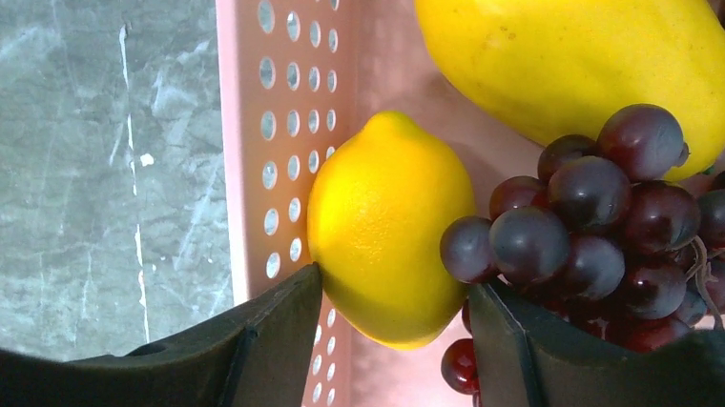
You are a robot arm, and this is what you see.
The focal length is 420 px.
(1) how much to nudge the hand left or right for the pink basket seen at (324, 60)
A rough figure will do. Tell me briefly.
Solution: Roughly 25 millimeters left for the pink basket seen at (324, 60).
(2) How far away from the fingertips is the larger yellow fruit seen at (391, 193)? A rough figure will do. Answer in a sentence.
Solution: The gap is 33 millimeters.
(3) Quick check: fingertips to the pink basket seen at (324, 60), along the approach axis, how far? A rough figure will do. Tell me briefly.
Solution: Approx. 55 millimeters.
